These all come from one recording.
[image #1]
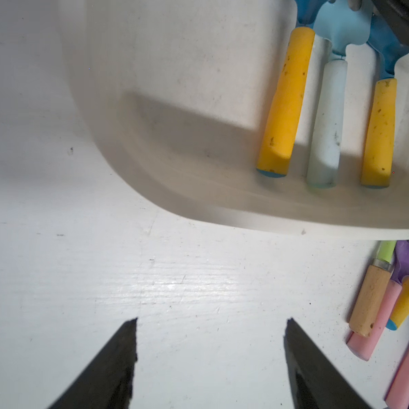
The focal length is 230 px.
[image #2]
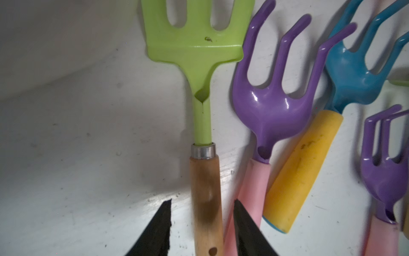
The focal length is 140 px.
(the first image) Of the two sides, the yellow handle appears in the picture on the right.
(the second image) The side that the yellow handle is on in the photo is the right.
